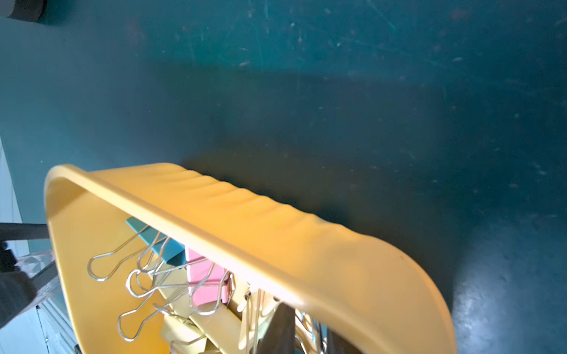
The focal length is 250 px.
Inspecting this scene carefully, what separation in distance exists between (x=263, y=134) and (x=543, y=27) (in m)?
0.124

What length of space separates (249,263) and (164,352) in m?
0.180

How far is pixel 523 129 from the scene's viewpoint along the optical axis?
8.4 centimetres

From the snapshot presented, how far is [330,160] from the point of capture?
128 mm

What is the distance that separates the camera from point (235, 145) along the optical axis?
6.40 inches

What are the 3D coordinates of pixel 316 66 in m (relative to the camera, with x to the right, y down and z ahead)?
(0.017, -0.051, 0.123)

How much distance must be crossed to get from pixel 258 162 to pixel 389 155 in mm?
77

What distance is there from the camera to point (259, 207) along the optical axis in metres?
0.129

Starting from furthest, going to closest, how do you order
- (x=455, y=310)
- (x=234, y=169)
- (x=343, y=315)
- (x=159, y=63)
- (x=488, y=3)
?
(x=159, y=63)
(x=234, y=169)
(x=455, y=310)
(x=488, y=3)
(x=343, y=315)

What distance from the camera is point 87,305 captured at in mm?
188

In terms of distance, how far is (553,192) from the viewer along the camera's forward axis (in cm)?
8.3

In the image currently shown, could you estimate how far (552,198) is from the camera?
0.273 feet

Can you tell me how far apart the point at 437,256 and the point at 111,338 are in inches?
8.85

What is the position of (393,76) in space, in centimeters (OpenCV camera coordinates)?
(4.7, -4.0, 10.5)

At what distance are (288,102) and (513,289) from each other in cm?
12.7

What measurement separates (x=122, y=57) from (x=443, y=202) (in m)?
0.248

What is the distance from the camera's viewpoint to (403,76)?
103 millimetres

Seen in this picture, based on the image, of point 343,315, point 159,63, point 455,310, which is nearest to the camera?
point 343,315

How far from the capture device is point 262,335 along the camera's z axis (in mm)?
76

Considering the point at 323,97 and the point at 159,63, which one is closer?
the point at 323,97

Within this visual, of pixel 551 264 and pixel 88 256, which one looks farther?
pixel 88 256

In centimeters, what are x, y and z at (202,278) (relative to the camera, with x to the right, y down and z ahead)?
(-5.6, 6.6, 18.2)

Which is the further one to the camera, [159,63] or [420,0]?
[159,63]
